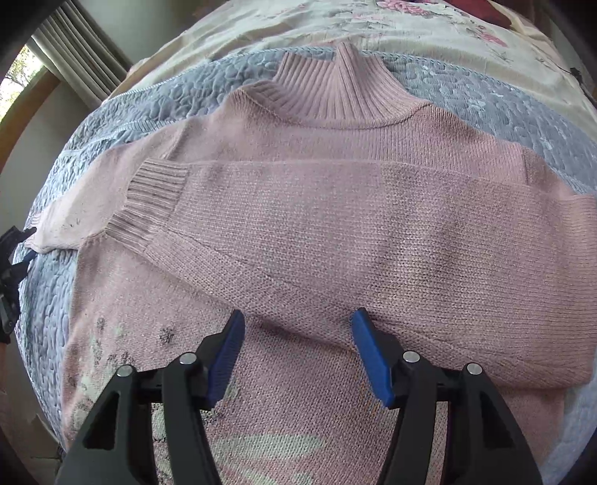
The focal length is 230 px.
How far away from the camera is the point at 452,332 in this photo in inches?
3.78

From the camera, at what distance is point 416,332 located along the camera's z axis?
102 mm

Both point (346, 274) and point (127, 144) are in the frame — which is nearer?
point (346, 274)

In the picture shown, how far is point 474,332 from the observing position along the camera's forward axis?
0.092m

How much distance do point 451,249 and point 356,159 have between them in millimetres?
89

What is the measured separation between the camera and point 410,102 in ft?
0.486

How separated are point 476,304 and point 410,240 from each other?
2.15 inches

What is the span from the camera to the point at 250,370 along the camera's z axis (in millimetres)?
114

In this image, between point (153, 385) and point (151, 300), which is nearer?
point (153, 385)

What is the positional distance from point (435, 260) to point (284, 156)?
131mm

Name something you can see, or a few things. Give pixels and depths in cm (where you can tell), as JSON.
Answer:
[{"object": "small pink knit sweater", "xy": [336, 208], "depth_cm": 14.0}, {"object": "grey quilted mat", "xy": [485, 100]}, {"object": "cream floral sheet", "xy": [336, 23]}]

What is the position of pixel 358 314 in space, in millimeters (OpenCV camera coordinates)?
(29, 30, 107)

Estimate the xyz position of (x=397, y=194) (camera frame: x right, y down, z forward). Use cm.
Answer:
(6.3, -3.8, 13.3)

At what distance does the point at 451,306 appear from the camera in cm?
10.2

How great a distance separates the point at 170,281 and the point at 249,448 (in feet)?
0.404

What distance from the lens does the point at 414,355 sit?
74mm

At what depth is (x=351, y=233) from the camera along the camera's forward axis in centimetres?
13.2

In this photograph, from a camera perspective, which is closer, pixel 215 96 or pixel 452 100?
pixel 452 100
